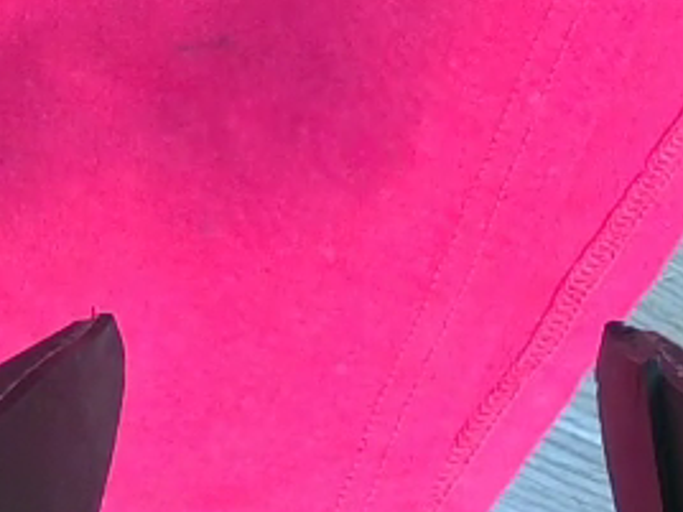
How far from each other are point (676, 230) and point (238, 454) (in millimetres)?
114

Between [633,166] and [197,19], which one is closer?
[197,19]

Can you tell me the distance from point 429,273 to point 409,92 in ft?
0.13

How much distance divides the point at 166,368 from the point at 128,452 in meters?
0.02

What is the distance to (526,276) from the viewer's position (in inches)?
8.87

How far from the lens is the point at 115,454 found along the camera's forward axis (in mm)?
210

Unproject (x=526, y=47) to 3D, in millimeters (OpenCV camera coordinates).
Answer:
(39, -44, 206)

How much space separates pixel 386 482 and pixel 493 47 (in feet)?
0.33

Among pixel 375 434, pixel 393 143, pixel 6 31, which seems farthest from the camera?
pixel 375 434

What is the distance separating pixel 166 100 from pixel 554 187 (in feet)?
0.29

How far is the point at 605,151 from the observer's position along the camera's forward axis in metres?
0.22

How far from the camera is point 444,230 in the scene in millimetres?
215

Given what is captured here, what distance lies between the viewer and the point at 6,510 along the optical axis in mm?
107

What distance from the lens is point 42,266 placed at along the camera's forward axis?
192mm

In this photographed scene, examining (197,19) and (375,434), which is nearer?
(197,19)

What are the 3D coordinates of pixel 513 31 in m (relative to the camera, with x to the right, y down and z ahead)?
(0.036, -0.046, 0.203)

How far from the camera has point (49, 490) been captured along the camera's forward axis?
12.0 cm

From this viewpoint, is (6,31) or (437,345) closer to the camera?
(6,31)

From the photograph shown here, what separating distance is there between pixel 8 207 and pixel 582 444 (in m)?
0.15

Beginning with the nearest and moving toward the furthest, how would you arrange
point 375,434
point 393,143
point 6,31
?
point 6,31
point 393,143
point 375,434

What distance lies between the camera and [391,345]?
0.724ft

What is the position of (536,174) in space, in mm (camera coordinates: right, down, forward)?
(43, -18, 217)

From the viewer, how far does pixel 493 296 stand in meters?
0.22
